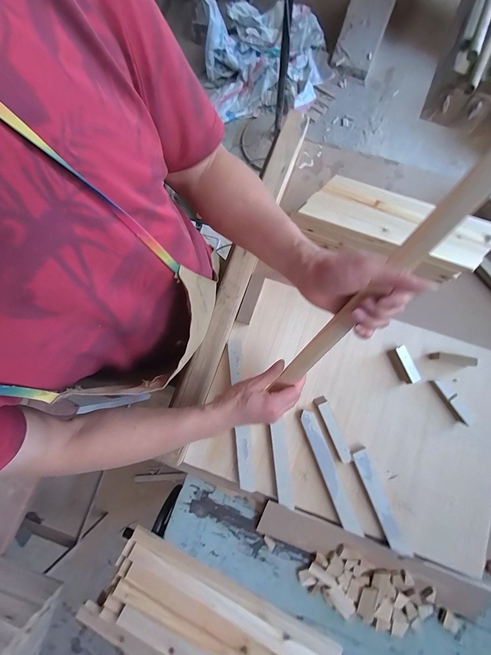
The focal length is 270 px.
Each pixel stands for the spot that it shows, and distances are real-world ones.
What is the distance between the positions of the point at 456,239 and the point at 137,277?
57.3 centimetres

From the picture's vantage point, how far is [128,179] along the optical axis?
208 millimetres

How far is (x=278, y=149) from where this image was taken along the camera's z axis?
635 mm

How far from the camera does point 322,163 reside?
677 millimetres

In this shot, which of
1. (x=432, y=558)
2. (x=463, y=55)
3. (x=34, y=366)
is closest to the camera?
(x=34, y=366)

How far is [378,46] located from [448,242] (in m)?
2.12

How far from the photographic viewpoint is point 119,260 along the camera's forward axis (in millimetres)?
228

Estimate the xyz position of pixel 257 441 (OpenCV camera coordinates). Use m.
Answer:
(0.025, 0.227, 0.530)

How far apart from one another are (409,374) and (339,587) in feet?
1.44

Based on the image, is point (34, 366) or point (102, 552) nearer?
point (34, 366)

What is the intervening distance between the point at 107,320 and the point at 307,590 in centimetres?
64.9

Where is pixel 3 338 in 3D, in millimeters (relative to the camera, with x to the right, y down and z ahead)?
(-161, 8, 176)

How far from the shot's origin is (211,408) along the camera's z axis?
0.42 m

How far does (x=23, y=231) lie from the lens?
6.14 inches

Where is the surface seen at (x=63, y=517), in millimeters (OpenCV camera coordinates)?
(-799, 831, 1164)

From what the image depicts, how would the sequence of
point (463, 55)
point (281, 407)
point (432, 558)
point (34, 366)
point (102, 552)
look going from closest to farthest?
1. point (34, 366)
2. point (281, 407)
3. point (432, 558)
4. point (463, 55)
5. point (102, 552)

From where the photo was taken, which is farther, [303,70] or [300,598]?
[303,70]

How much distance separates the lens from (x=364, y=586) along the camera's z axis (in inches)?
20.24

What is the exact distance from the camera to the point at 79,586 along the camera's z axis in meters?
1.34

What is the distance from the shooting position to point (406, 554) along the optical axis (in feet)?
1.57

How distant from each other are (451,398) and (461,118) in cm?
108.7

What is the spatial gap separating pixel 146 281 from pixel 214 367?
0.31 metres
